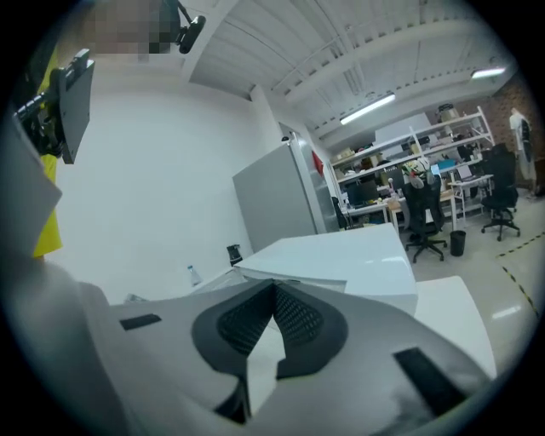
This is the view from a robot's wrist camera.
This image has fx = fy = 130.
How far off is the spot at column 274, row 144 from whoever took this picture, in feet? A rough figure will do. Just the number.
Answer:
5
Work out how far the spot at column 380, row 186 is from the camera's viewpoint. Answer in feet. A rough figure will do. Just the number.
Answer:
8
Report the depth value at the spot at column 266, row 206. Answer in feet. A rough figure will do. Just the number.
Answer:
3
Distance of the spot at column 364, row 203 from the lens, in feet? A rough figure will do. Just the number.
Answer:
8
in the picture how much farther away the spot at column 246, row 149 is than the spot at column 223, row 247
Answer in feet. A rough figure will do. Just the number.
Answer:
1
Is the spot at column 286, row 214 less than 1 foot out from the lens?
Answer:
Nope.
